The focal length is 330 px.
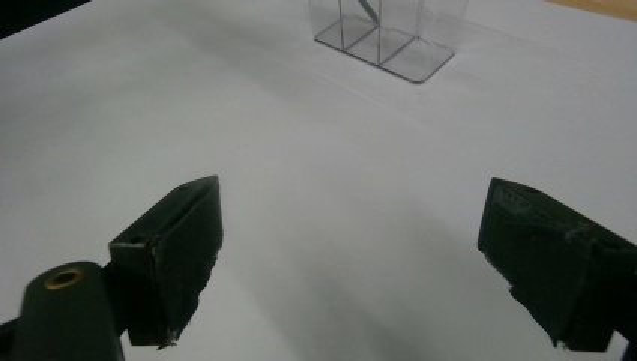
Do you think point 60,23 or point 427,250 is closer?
point 427,250

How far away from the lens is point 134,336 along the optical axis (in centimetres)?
6.7

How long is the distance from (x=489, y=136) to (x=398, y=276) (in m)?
0.123

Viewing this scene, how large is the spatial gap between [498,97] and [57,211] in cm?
34.1

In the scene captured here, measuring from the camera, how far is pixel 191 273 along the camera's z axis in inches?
2.96

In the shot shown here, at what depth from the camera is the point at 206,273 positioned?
0.082 m

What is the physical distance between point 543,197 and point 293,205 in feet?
0.509

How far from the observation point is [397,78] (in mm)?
277

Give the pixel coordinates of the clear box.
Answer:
(386, 38)

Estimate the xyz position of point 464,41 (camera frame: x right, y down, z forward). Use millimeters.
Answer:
(134, -126, 296)

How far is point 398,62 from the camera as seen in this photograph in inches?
10.56

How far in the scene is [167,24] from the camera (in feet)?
1.260

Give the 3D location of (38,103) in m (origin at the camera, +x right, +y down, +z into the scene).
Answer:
(-0.278, -0.076, 0.322)

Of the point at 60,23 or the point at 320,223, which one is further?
the point at 60,23

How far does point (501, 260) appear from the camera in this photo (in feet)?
0.276

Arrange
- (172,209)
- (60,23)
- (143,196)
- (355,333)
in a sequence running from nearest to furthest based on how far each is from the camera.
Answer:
1. (172,209)
2. (355,333)
3. (143,196)
4. (60,23)

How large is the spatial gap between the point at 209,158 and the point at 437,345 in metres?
0.194

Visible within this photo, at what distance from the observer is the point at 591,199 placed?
192mm
